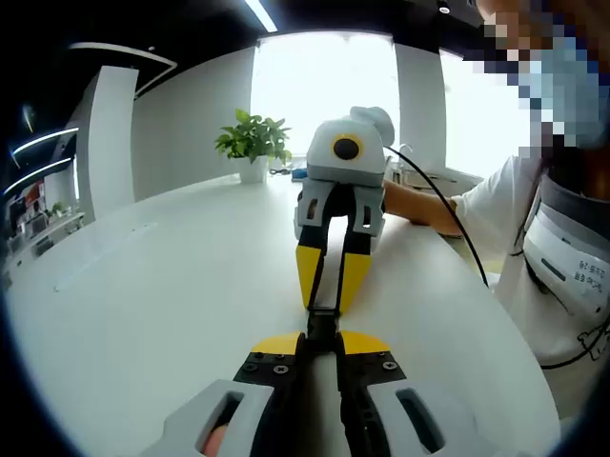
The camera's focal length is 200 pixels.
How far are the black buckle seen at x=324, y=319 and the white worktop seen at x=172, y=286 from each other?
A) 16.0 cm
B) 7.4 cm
A
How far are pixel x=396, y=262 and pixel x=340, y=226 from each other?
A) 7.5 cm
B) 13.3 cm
B
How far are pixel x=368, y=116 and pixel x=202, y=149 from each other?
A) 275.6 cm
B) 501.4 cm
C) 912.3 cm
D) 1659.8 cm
A
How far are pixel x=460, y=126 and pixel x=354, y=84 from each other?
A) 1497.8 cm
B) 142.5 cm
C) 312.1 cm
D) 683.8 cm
B
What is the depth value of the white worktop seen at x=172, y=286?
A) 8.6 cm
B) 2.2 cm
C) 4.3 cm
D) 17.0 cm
D
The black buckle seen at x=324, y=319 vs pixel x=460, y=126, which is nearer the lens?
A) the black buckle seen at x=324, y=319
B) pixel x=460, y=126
A
